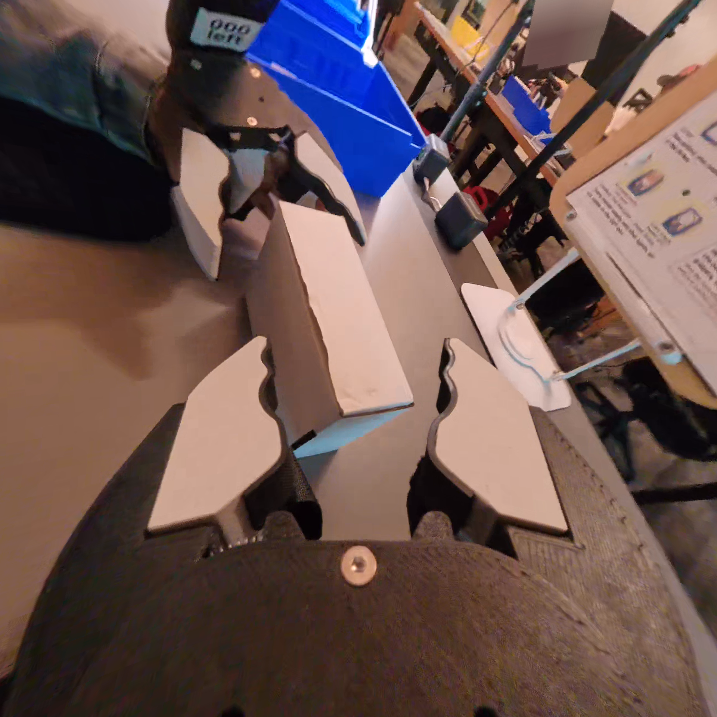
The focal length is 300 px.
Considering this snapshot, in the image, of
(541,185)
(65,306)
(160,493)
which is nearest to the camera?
(160,493)

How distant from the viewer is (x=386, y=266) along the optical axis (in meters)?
0.414

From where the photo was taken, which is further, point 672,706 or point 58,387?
point 58,387

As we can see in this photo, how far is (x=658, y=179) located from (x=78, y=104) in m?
0.544

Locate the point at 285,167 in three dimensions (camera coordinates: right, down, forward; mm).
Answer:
(-60, -158, 249)

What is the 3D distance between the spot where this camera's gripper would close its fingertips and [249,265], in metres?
0.206

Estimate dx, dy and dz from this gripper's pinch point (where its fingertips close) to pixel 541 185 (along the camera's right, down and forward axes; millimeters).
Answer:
(988, -925, 1477)

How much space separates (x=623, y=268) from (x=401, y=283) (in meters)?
0.257

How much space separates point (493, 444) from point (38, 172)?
340mm

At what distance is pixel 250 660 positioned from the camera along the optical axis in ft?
0.132

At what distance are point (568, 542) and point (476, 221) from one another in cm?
54.3

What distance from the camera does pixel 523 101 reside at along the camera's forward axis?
182.7 cm

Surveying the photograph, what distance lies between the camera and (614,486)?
442 mm

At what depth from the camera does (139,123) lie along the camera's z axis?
0.207m

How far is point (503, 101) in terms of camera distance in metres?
1.909

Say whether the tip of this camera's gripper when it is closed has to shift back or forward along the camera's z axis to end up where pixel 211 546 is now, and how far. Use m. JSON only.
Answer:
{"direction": "back", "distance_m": 0.086}

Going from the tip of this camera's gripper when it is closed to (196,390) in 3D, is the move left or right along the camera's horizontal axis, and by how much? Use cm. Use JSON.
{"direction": "left", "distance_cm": 5.0}

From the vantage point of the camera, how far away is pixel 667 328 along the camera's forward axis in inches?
12.57

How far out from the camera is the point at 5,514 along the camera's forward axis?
150 millimetres

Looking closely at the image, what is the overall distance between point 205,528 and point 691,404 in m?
1.762

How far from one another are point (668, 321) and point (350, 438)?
365 mm

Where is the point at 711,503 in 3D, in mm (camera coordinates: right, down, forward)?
(2789, 1148, 2374)

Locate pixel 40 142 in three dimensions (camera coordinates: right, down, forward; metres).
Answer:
(-0.242, -0.165, 0.230)

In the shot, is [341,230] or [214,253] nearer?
[214,253]

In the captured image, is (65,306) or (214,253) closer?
(214,253)

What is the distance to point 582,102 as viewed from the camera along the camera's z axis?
149.0 cm

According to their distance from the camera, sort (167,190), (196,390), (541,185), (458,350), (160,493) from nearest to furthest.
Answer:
(160,493) → (196,390) → (458,350) → (167,190) → (541,185)
